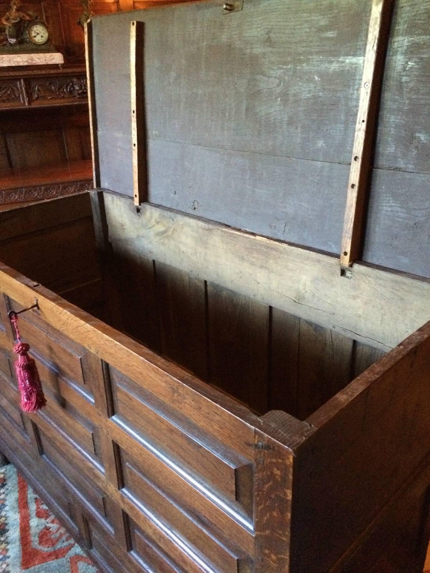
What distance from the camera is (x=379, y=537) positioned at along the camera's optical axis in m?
0.88

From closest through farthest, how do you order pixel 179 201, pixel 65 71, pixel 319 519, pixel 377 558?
pixel 319 519
pixel 377 558
pixel 179 201
pixel 65 71

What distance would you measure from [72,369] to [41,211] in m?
0.79

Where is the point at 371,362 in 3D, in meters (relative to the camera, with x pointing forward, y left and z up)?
(1.17, -0.38, -0.18)

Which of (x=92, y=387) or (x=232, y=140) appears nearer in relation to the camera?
(x=92, y=387)

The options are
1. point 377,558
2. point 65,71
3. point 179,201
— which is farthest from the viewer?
point 65,71

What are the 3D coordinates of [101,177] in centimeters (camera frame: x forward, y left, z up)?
(173, 40, 39)

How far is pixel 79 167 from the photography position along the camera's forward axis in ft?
11.8

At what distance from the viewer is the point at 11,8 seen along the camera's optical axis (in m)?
3.20

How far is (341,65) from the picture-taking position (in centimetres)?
98

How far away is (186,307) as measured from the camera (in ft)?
5.36

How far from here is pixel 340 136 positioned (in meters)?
1.02

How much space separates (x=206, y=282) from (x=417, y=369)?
842 mm

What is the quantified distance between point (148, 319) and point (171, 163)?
61 centimetres

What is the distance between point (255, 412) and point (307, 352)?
0.32 meters

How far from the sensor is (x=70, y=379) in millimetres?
1040

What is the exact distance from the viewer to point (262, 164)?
121cm

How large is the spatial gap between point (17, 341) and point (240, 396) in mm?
725

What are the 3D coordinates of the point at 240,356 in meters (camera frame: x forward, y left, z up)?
(1.52, -0.08, -0.22)

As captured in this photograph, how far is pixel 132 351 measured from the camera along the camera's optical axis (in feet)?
2.60

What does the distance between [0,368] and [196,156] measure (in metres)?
0.83

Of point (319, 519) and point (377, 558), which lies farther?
point (377, 558)

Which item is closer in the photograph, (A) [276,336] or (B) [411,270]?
(B) [411,270]
